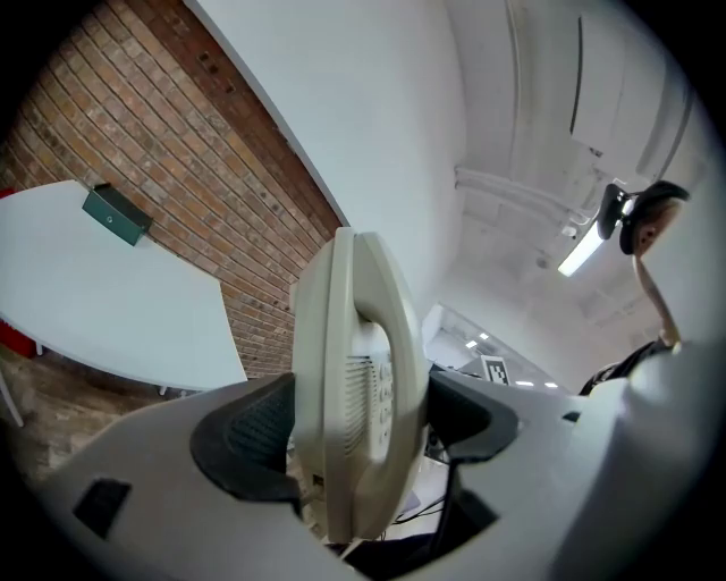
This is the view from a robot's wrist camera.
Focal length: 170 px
A string stretched from the spot at pixel [463, 262] to the spot at pixel [463, 295] would measure 68 cm.
A string stretched from the spot at pixel [365, 195] to the spot at pixel [329, 368] would measure 101 cm.
A string stretched from the spot at pixel [281, 339] to the spot at pixel [319, 370] would measure 134 cm.
The z-distance from the camera to the spot at pixel [405, 390] is 6 cm.
The camera sees the spot at pixel [463, 295] at a depth of 287 cm.
